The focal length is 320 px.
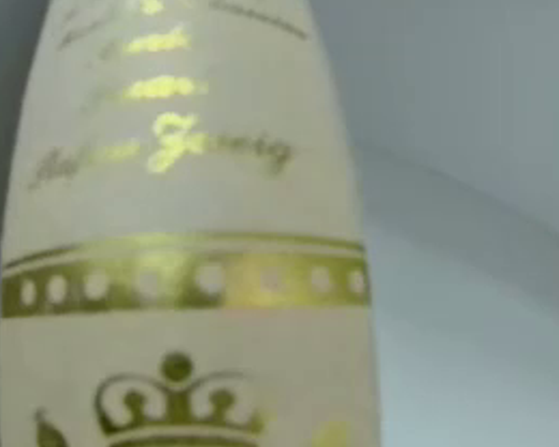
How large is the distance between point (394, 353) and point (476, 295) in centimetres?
8.2

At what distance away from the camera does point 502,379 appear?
0.220 m

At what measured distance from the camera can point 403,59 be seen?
194 millimetres

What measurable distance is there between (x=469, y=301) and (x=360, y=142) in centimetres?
15.2

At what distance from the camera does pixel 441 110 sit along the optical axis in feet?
0.716

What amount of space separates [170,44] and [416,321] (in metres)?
0.239

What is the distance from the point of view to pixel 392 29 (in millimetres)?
178

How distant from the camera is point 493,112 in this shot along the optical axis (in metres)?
0.200

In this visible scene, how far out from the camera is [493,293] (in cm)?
24.1

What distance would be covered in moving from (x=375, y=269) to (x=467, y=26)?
0.166m

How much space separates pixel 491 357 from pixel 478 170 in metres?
0.144

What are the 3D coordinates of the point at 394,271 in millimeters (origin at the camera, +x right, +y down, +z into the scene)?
(88, 35, 245)

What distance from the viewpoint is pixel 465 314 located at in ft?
0.773

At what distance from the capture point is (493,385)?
218mm

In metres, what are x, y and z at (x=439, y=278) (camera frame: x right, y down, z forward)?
(0.125, 0.039, 0.244)

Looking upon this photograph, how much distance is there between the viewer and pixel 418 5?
15.8 centimetres

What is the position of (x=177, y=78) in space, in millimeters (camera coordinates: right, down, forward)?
(-17, -27, 55)

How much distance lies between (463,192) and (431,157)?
0.040 metres
